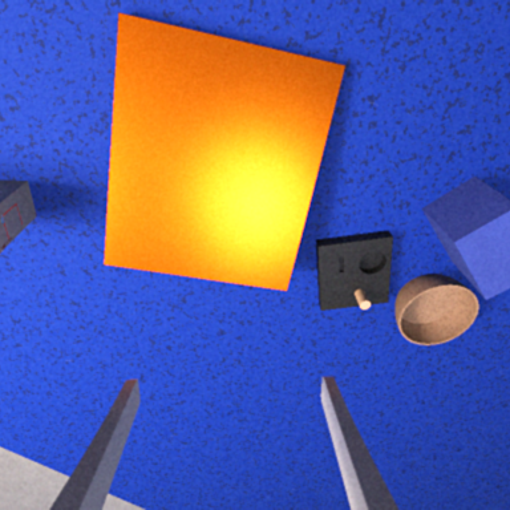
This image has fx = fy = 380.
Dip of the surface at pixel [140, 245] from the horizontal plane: 9 deg
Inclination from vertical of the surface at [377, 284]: 90 deg
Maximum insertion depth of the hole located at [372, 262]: 9 millimeters
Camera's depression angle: 58 deg
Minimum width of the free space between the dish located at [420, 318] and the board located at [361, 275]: 9 millimeters
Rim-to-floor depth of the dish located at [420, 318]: 26 millimeters
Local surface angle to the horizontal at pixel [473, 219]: 90 deg
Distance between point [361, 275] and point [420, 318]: 104 millimeters
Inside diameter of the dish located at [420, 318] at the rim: 78 millimeters
